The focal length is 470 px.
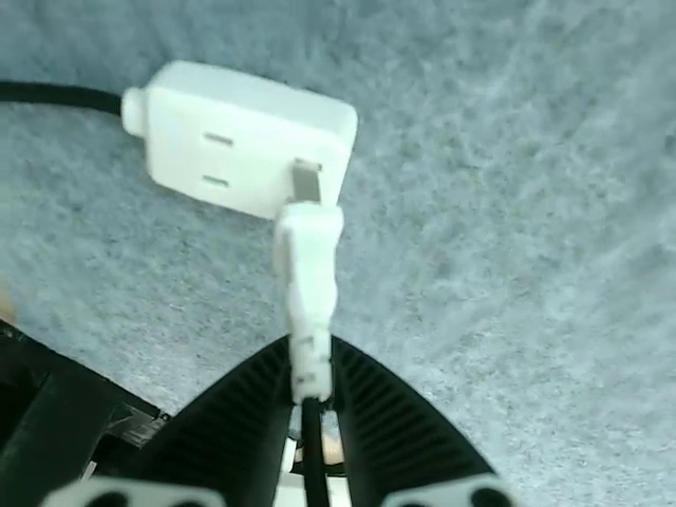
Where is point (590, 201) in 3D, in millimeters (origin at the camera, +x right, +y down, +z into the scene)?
(67, -15, 133)

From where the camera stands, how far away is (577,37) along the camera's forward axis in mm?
105

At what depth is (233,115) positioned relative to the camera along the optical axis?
109 millimetres

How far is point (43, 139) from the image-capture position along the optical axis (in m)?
0.136

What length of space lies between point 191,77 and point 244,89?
0.012 m

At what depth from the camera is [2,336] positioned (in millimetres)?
203

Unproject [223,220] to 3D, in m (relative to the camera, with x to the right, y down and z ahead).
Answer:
(-0.040, -0.011, 0.150)

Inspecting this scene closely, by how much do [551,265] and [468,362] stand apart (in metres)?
0.058

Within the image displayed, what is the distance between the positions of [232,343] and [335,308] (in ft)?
0.162

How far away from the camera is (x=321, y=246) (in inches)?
4.33

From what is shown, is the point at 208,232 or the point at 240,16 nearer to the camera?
the point at 240,16

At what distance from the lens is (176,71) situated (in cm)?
11.1

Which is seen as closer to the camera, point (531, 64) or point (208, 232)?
point (531, 64)

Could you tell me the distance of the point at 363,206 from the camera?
14.1cm

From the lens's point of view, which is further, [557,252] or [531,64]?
[557,252]

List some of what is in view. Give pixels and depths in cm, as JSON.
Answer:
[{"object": "grey desk", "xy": [508, 211], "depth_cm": 13.8}, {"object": "white outlet socket", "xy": [238, 133], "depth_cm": 11.1}, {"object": "white two-prong plug", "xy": [305, 265], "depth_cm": 10.9}]

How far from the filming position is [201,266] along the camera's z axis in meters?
0.166

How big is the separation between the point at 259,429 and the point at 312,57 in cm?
8.4
